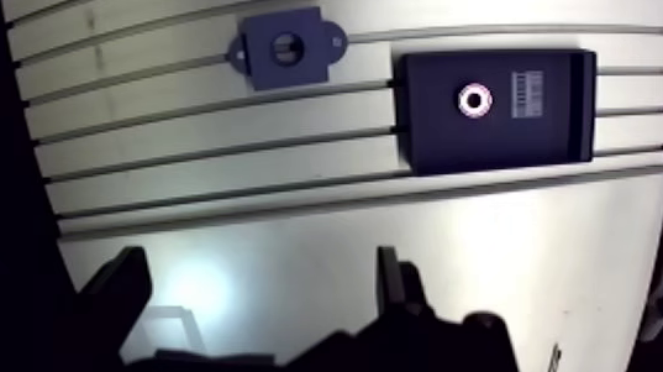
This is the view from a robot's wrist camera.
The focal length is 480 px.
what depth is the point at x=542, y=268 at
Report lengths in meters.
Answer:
0.54 meters
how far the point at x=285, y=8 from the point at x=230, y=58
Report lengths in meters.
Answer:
0.08 meters
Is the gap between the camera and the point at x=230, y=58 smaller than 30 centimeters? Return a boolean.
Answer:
False
